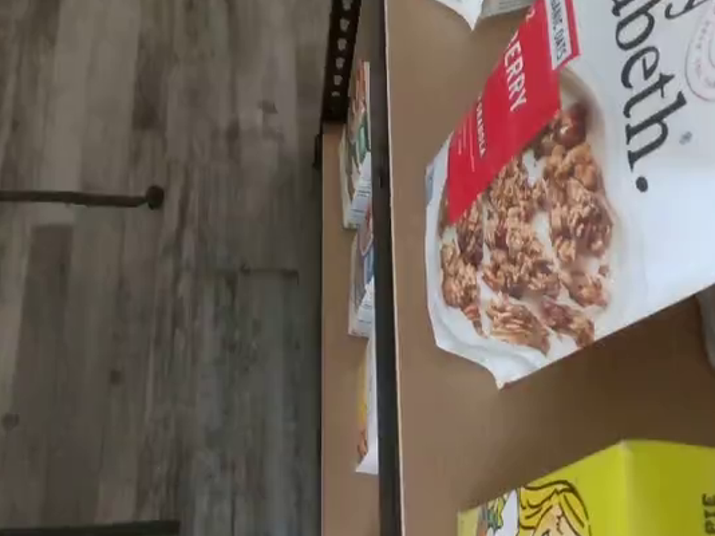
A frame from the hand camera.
distance from camera to pixel (284, 208), in metres? Around 1.20m.
Determine whether pixel (155, 154) is positioned at a distance of less than 3m from the camera. Yes or no? Yes.
Between pixel (589, 150) and pixel (131, 32), how far is it, in metres? Around 1.19m.
